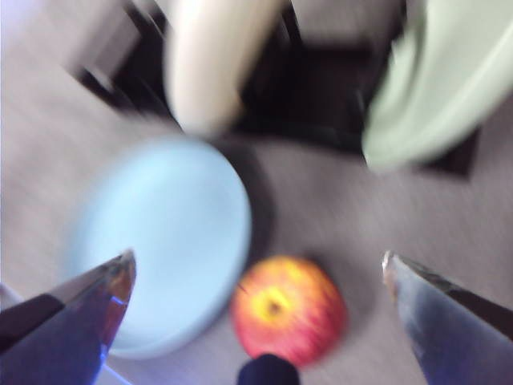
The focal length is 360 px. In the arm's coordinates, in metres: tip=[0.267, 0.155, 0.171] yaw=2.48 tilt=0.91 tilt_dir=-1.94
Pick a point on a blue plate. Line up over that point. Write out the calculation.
Blue plate: pixel (171, 204)
Going straight down, the gripper lands at: (318, 309)
Gap right in the picture ≈ -0.151 m
Gap up in the picture ≈ 0.116 m
Picture right, in the arm's axes = (cos(yaw), sin(yaw)) = (cos(2.48), sin(2.48)) = (-0.789, 0.614)
Picture up, in the arm's axes = (-sin(yaw), cos(yaw)) = (-0.614, -0.789)
Move = gap right × picture right + gap up × picture up = -0.151 × (-0.789, 0.614) + 0.116 × (-0.614, -0.789) = (0.048, -0.184) m
New position = tip + move = (0.267, 0.155) + (0.048, -0.184) = (0.315, -0.029) m
Distance to move = √(0.048² + (-0.184)²) = 0.190 m
Already lined up (within 0.02 m)? 0.190 ≥ 0.02, so no
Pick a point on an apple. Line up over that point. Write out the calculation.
Apple: pixel (289, 312)
Going straight down, the gripper lands at: (318, 309)
Gap right in the picture ≈ -0.019 m
Gap up in the picture ≈ -0.001 m
Picture right, in the arm's axes = (cos(yaw), sin(yaw)) = (cos(2.48), sin(2.48)) = (-0.789, 0.614)
Picture up, in the arm's axes = (-sin(yaw), cos(yaw)) = (-0.614, -0.789)
Move = gap right × picture right + gap up × picture up = -0.019 × (-0.789, 0.614) + (-0.001) × (-0.614, -0.789) = (0.016, -0.011) m
New position = tip + move = (0.267, 0.155) + (0.016, -0.011) = (0.283, 0.144) m
Distance to move = √(0.016² + (-0.011)²) = 0.019 m
Already lined up (within 0.02 m)? 0.019 < 0.02, so yes
